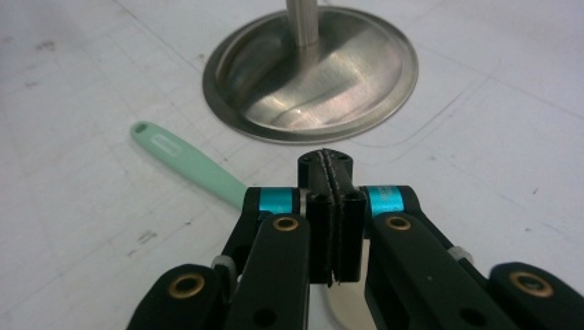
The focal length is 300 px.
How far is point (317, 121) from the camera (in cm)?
17.1
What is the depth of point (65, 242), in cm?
14.8
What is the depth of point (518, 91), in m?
0.174
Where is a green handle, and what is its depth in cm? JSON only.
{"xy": [175, 153], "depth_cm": 16.9}
